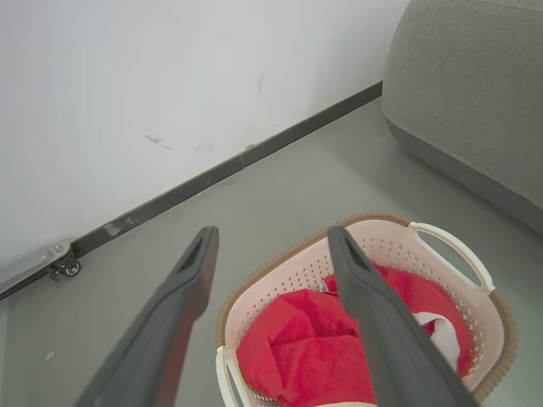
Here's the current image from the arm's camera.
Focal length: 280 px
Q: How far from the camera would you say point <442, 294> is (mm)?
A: 336mm.
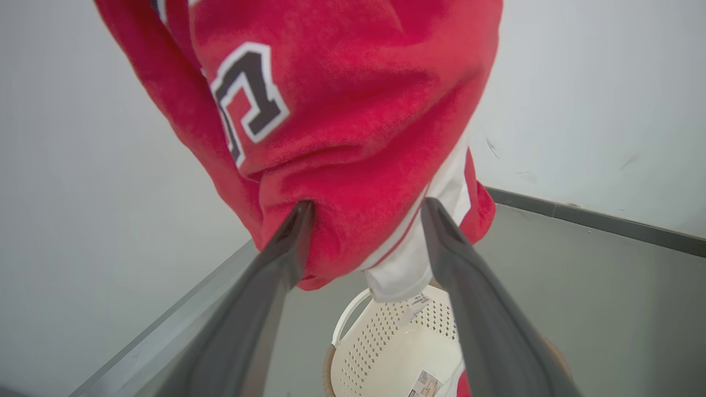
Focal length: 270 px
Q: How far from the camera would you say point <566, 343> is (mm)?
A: 512mm.
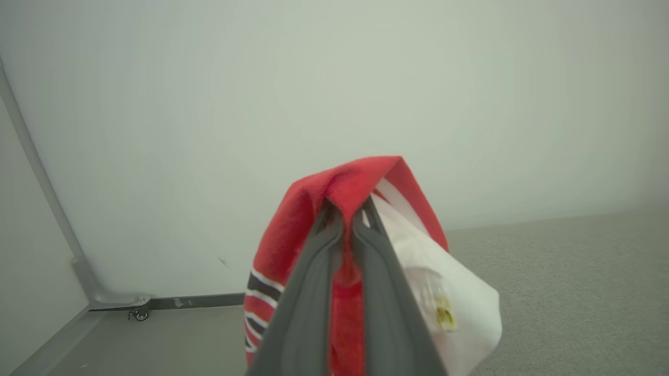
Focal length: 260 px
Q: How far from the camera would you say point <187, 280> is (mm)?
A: 906mm.
